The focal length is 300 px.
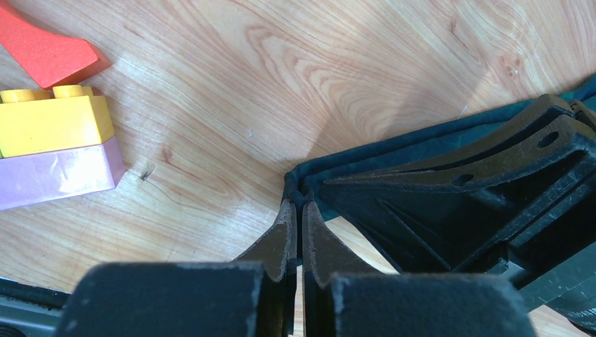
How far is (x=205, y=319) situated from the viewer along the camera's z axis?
3.1cm

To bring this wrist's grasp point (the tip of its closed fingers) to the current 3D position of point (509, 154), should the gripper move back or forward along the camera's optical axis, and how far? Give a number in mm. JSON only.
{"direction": "back", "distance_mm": 28}

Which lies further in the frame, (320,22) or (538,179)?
(320,22)

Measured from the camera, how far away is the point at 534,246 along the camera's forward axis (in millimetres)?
121

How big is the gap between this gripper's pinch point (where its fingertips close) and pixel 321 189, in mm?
33

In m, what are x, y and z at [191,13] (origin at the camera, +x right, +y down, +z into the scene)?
(-0.056, -0.078, 0.150)

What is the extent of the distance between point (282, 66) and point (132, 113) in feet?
0.271

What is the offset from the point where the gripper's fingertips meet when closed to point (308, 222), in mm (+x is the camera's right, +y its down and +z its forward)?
(3, 1, -38)

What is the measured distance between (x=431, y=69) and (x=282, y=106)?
0.114 meters

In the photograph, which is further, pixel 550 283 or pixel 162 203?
pixel 162 203

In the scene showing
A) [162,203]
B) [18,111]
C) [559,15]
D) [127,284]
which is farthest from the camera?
[559,15]

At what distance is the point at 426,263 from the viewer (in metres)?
0.155

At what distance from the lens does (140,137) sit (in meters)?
0.154

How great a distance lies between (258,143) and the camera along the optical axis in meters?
0.178

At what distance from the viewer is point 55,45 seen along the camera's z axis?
0.372 ft

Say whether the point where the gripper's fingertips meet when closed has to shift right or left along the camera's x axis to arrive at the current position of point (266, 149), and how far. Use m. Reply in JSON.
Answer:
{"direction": "left", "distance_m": 0.021}

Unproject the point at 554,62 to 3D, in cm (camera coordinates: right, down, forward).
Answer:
(22.0, -9.5, 26.4)

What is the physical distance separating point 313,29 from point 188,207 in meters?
0.125

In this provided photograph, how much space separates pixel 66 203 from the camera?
14.8 centimetres

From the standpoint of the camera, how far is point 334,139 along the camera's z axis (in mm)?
197

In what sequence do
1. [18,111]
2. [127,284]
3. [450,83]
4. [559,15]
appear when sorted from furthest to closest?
[559,15]
[450,83]
[18,111]
[127,284]

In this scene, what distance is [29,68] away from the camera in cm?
11.2

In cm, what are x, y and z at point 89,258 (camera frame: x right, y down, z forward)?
(-11.2, 4.6, 15.7)

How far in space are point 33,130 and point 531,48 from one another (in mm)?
333

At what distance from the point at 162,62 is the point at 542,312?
465 millimetres

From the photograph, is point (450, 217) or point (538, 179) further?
point (450, 217)
